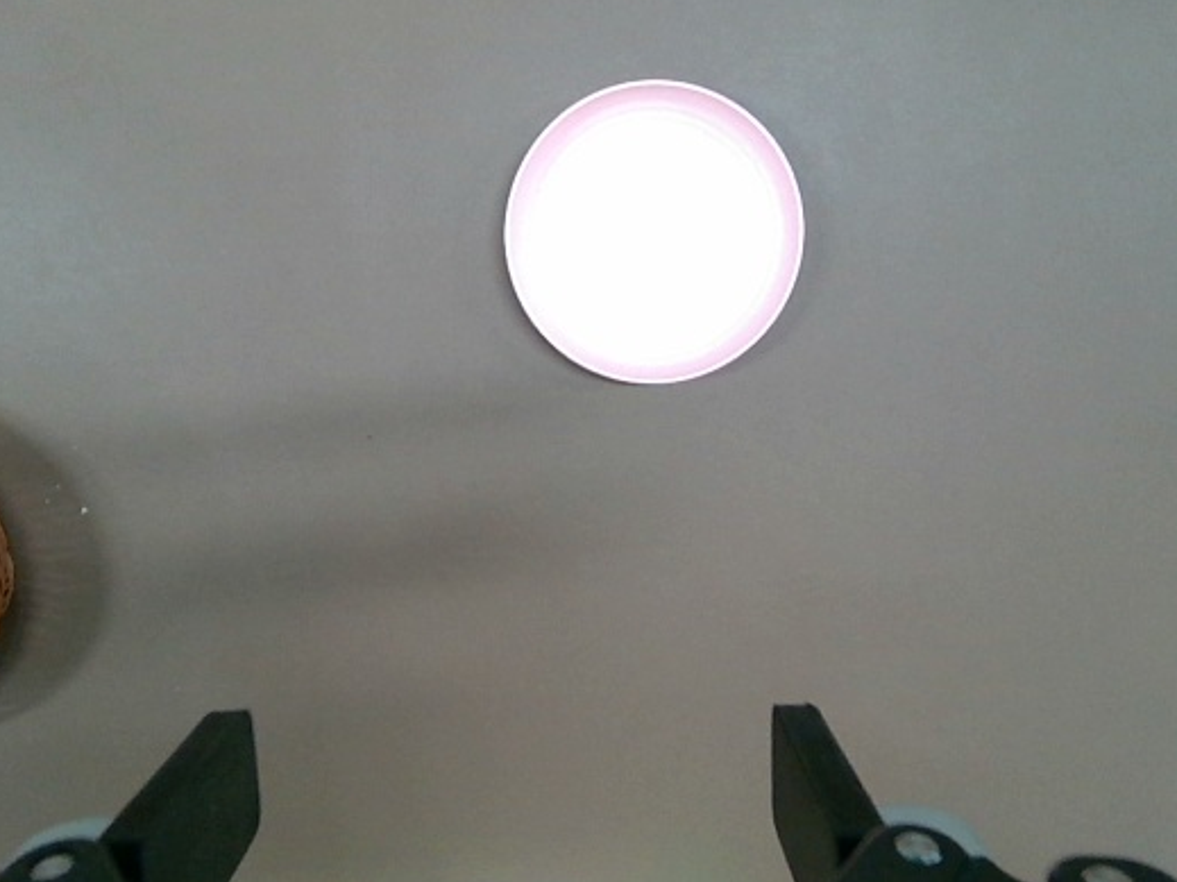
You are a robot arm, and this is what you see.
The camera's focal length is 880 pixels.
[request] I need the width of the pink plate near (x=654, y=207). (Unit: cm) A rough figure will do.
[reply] 19 cm
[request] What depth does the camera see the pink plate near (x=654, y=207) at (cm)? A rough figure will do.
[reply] 59 cm
